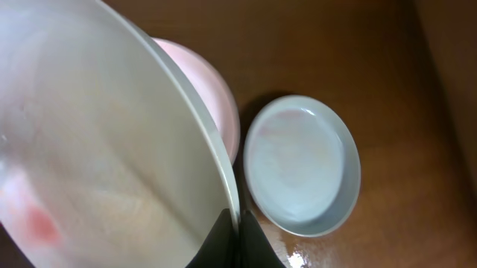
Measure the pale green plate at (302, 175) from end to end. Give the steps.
Physical size ≈ 18.8 cm
Endpoints: (302, 95), (302, 236)
Size in the image = 236 − 95 = 141 px
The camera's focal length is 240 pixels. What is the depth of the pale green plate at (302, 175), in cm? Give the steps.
Depth = focal length × physical size ÷ size in the image = 240 × 18.8 ÷ 141 = 32.0 cm
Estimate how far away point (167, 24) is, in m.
0.314
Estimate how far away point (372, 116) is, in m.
0.416
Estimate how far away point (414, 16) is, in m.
0.543
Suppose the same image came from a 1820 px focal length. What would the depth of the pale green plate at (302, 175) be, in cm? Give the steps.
Depth = focal length × physical size ÷ size in the image = 1820 × 18.8 ÷ 141 = 242.7 cm
